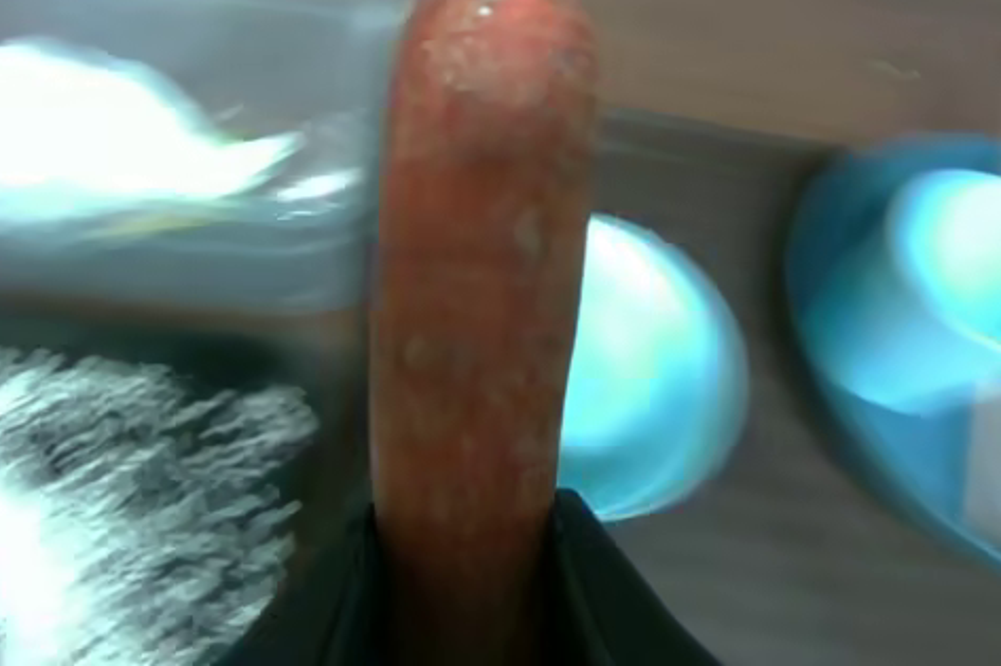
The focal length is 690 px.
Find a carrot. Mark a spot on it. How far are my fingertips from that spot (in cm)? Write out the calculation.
Where the fingertips would meet: pixel (445, 530), depth ≈ 9.5 cm
Carrot: pixel (485, 182), depth ≈ 7.3 cm
Ahead = object depth - fingertip depth = 7.3 - 9.5 = -2.2 cm
Right of the fingertips ≈ 0.5 cm
Down from the fingertips ≈ -4.5 cm
Total distance = sqrt(ahead^2 + right^2 + down^2) = sqrt((-2.2)^2 + 0.5^2 + (-4.5)^2) = 5.0 cm
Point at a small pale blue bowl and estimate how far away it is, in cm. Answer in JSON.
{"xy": [654, 402], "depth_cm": 28.2}
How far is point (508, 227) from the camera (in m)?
0.07
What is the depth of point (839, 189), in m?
0.35
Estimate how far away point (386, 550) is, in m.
0.08
